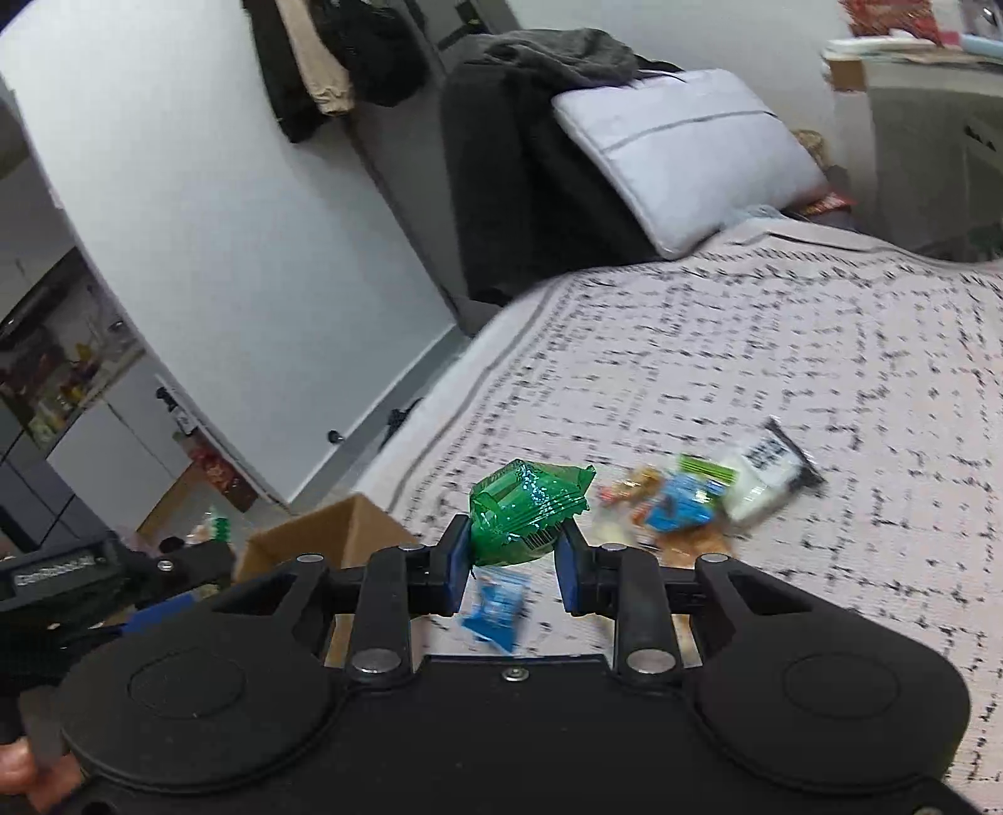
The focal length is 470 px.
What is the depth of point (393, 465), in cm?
50.3
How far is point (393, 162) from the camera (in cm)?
132.9
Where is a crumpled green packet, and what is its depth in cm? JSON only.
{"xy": [527, 502], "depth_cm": 13.3}
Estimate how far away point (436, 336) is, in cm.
170.5
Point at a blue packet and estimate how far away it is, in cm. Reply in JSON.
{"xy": [496, 605], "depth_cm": 29.6}
